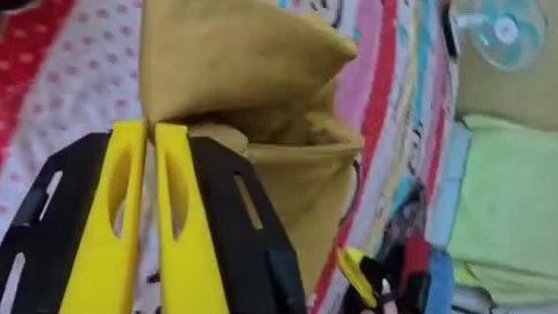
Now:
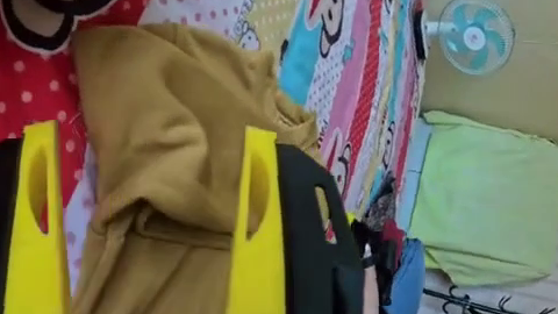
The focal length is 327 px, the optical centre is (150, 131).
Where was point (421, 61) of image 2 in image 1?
[453, 58]
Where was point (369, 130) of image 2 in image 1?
[386, 131]
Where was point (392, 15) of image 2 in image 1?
[412, 7]
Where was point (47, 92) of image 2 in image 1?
out of view
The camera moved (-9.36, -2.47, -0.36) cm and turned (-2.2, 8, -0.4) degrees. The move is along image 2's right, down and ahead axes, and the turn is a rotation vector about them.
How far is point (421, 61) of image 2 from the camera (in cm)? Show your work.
Match in image 1: (453, 58)
Lens distortion: too large to triangulate
Depth by eye ≈ 113.9 cm
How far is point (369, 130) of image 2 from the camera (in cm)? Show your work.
Match in image 1: (386, 131)
Lens distortion: too large to triangulate
Depth by eye ≈ 67.2 cm
